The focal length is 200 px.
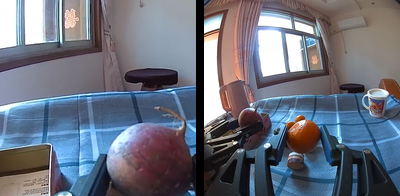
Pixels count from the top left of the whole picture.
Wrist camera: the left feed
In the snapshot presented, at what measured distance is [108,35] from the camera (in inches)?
96.09

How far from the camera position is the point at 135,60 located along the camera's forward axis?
2600 mm

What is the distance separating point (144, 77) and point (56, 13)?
1145 millimetres

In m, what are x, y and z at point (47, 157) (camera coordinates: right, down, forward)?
(-0.082, 0.089, 0.294)

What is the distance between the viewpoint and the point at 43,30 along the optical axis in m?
1.725

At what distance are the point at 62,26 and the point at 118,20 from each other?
1000mm

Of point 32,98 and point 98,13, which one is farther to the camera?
point 98,13

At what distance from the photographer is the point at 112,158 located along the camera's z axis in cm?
9.7

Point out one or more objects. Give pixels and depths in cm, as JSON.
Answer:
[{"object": "dark red passion fruit", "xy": [149, 167], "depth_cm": 8.4}]

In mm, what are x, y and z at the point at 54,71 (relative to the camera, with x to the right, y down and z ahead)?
(-398, -236, 1754)

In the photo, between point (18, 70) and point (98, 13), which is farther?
point (98, 13)

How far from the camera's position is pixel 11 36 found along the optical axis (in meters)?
1.406

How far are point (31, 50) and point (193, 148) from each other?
1.521 m

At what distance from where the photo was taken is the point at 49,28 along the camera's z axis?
70.63 inches

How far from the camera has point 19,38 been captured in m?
1.435

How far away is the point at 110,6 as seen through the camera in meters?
2.345

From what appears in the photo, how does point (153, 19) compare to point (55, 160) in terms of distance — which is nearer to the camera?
point (55, 160)

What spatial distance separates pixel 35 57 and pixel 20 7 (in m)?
0.433
